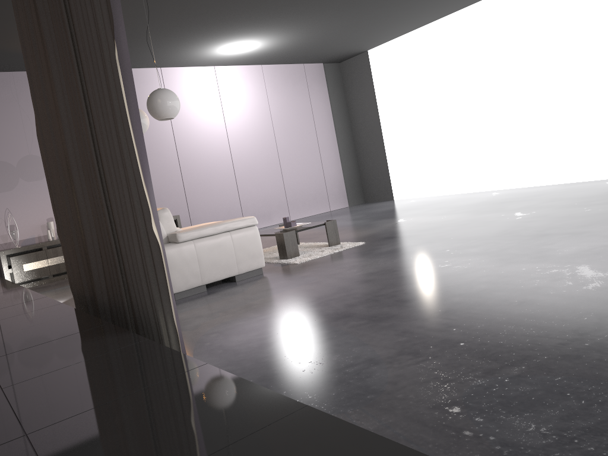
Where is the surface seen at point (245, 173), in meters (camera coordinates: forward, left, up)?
(9.54, 1.06, 0.51)

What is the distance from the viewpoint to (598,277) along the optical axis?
2.76m

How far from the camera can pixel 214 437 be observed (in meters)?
1.10

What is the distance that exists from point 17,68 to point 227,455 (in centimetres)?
776

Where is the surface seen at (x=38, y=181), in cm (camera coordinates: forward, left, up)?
(754, 380, 30)

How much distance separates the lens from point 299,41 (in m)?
8.68

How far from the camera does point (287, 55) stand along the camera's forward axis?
31.2 ft

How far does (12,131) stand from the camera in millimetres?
7389

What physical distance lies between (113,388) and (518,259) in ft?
9.15

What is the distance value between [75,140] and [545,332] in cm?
257

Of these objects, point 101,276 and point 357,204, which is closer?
point 101,276

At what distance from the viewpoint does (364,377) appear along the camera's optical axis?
79.8 inches

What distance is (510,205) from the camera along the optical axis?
21.0 ft

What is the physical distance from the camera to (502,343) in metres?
2.11

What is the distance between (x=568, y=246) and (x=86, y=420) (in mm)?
3305

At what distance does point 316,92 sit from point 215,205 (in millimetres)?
3246

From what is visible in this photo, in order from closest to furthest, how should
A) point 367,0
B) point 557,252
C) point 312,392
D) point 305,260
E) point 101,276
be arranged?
point 312,392 → point 101,276 → point 557,252 → point 305,260 → point 367,0

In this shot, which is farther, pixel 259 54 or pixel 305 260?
pixel 259 54

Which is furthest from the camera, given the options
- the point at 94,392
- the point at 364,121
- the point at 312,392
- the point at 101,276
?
the point at 364,121

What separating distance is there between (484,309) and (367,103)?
8448 millimetres

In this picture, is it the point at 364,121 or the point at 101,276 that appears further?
the point at 364,121

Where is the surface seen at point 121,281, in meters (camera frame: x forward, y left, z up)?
(2.70, 0.94, -0.41)

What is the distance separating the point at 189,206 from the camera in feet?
29.1
